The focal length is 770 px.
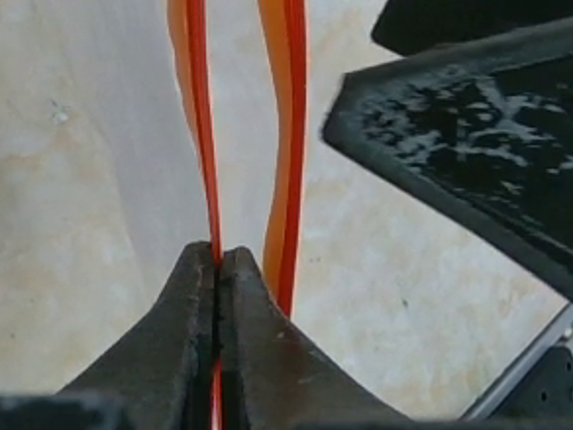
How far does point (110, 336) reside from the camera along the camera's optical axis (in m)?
0.344

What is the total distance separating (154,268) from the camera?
0.363 meters

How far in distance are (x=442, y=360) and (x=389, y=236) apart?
87mm

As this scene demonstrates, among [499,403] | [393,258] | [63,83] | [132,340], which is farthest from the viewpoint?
[499,403]

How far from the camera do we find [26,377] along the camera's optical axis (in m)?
0.315

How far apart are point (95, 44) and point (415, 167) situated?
0.892 ft

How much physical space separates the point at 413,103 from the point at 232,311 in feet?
0.129

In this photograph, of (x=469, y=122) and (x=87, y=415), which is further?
(x=469, y=122)

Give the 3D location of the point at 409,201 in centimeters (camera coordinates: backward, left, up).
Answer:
(-49.2, -7.6, 0.9)

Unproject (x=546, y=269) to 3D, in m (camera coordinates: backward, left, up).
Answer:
(-0.117, -0.038, -0.008)

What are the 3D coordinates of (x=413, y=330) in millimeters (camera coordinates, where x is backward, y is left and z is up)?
(-480, -76, -70)

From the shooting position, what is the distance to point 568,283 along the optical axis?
116mm

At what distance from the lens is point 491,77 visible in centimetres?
10.6

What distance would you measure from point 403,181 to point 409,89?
0.57 inches

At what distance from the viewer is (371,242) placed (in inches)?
18.30

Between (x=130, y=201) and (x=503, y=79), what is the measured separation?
0.272 meters

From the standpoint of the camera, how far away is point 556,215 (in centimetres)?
11.3

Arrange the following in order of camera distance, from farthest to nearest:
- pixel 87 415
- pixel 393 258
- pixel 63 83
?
1. pixel 393 258
2. pixel 63 83
3. pixel 87 415

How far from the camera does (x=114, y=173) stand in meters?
0.354

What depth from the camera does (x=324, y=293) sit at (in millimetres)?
435

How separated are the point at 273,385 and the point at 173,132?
30.6 centimetres

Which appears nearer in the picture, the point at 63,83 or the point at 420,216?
the point at 63,83

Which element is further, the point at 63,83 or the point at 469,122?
the point at 63,83
